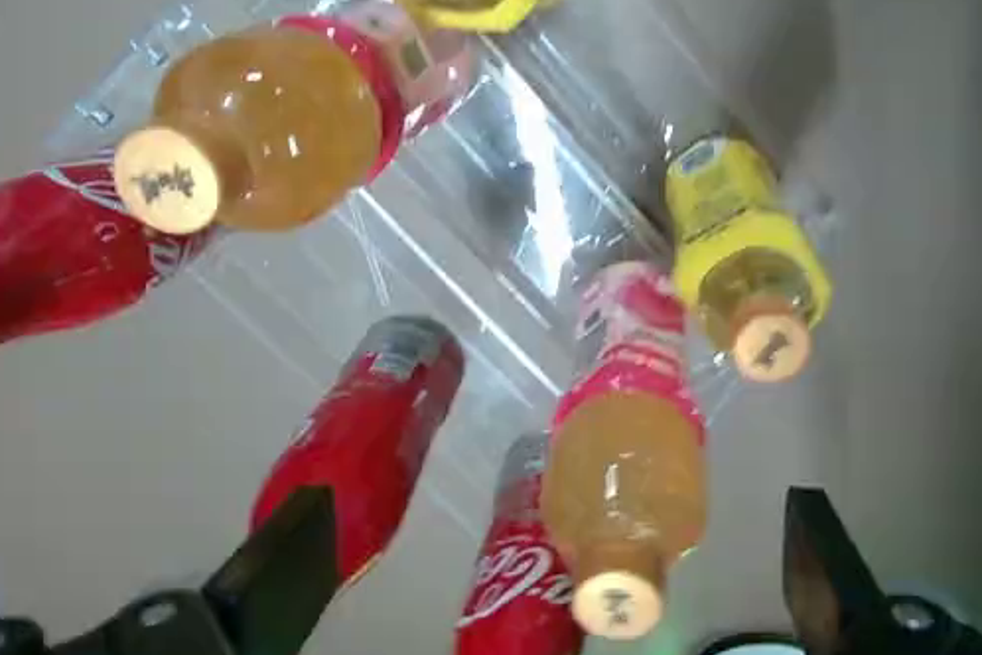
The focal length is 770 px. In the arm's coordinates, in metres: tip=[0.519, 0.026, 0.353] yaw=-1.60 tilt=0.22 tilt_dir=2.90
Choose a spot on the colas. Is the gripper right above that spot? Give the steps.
Colas: pixel (369, 440)
Where the gripper would land: (628, 145)
Offset right in the image ≈ -0.089 m
Offset up in the image ≈ -0.064 m
Image right, in the arm's axes = (cos(yaw), sin(yaw)) = (cos(-1.60), sin(-1.60)) = (-0.029, -1.000)
Image up, in the arm's axes = (-sin(yaw), cos(yaw)) = (1.000, -0.029)
Move = offset right × image right + offset up × image up = -0.089 × (-0.029, -1.000) + (-0.064) × (1.000, -0.029) = (-0.061, 0.091) m
Goal = tip + move = (0.519, 0.026) + (-0.061, 0.091) = (0.458, 0.117) m
Length of the move = √((-0.061)² + 0.091²) = 0.110 m
Lined up (within 0.02 m)? 0.110 ≥ 0.02, so no
